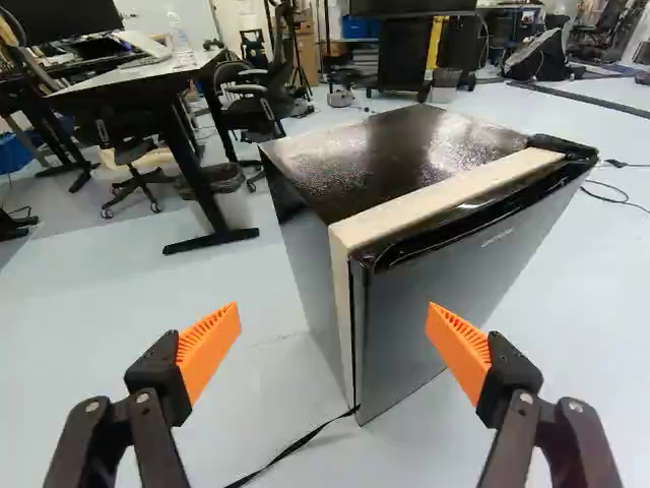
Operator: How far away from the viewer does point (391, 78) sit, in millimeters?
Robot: 3566 mm.
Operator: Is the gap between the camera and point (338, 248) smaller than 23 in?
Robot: Yes.
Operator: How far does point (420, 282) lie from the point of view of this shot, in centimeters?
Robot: 33.0 cm.
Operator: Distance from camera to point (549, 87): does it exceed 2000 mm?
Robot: Yes.
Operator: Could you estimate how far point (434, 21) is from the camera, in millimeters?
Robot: 3123 mm.
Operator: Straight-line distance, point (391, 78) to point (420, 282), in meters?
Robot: 4.240 m.
